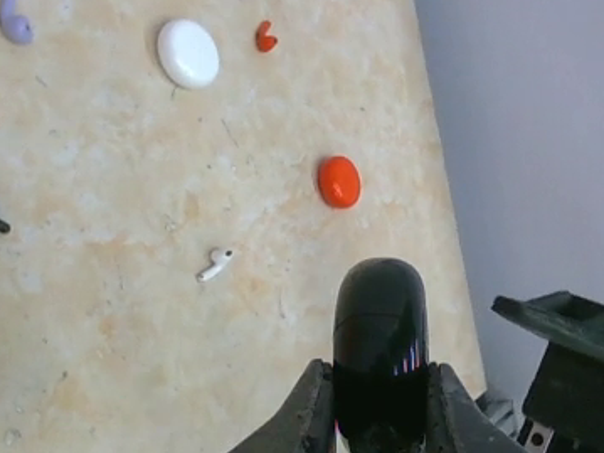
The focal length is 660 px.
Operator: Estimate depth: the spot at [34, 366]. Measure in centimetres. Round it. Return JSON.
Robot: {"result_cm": 38}
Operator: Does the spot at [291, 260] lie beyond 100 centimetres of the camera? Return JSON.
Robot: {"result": false}
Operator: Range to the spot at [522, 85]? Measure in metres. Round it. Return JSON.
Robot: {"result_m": 0.81}
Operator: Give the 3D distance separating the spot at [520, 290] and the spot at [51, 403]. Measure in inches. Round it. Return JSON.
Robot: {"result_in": 24}
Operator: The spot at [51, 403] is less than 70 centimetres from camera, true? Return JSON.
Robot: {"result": true}
